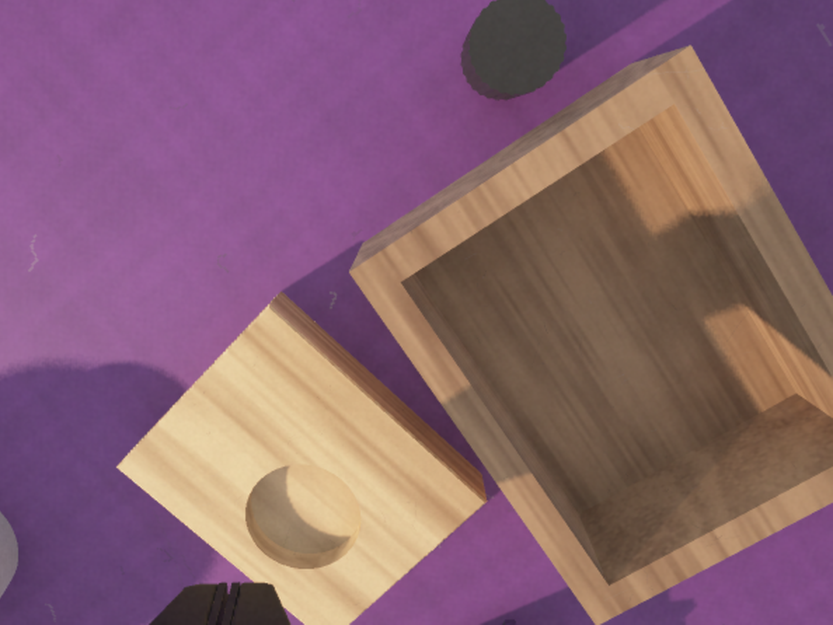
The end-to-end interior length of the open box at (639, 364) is 8.0 cm.
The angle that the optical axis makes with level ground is 75°.
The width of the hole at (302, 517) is 2.9 cm.
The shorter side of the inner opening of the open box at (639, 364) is 6.0 cm.
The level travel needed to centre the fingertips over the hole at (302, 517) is 1.0 cm.
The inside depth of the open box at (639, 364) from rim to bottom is 2.8 cm.
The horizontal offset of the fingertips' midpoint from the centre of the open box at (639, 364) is 9.3 cm.
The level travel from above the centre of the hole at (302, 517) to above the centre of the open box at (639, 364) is 8.7 cm.
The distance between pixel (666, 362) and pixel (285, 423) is 9.3 cm.
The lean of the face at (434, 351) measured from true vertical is 90°.
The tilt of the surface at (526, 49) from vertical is 90°.
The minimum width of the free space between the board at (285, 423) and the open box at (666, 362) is 0.9 cm.
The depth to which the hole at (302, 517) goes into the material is 0.7 cm.
